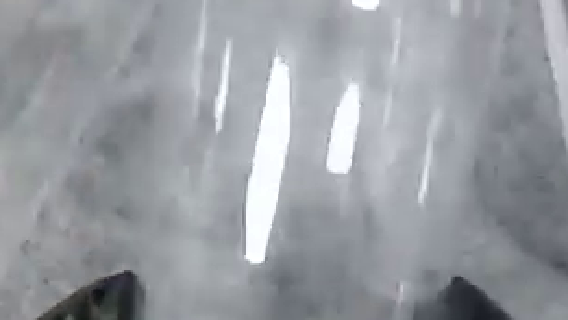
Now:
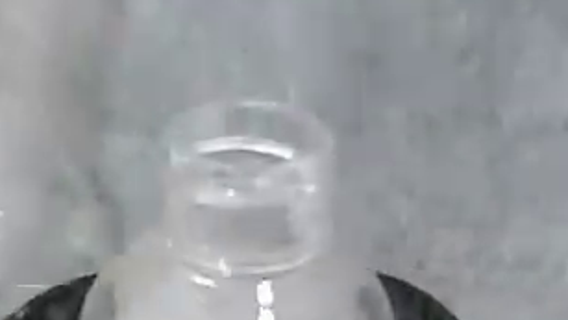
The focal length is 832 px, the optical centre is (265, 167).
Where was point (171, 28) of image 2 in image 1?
out of view
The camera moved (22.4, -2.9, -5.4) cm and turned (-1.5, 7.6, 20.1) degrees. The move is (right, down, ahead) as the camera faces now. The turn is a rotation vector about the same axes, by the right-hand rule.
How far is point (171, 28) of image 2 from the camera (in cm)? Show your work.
In image 1: out of view, so can't triangulate
Depth by eye ~ 20.5 cm
